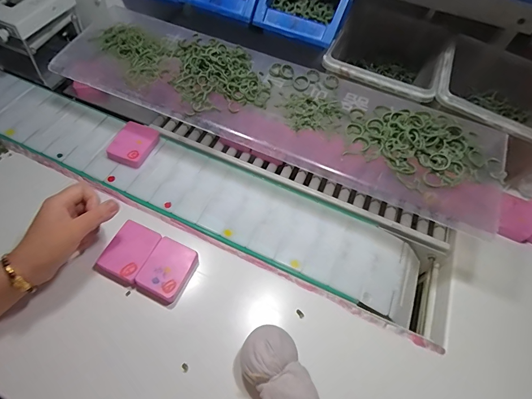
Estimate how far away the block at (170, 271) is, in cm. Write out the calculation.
Opposite edges: (183, 244), (151, 298)
True size: about 7.8 cm
Size in pixels = sqrt((183 - 151)^2 + (298 - 244)^2) = 63 px
Focal length: about 340 px
Depth = focal length * true size / size in pixels = 340 * 7.8 / 63 = 42.1 cm
